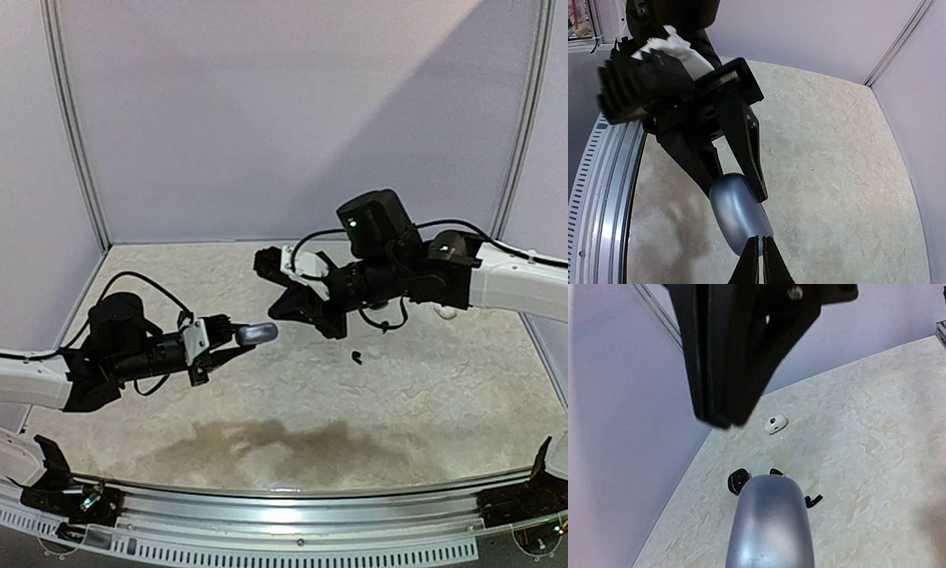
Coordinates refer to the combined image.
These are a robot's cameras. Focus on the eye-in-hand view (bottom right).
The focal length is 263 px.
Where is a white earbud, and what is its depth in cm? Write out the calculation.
Pixel: (776, 424)
Edges: (765, 429), (786, 418)
Apparent span = sqrt((786 - 765)^2 + (429 - 418)^2) = 24 px
Real span ≈ 5.4 cm
Depth = focal length * real span / apparent span = 263 * 5.4 / 24 = 59.2 cm
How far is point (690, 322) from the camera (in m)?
0.078
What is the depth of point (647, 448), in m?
0.647
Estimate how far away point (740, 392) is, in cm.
8.4
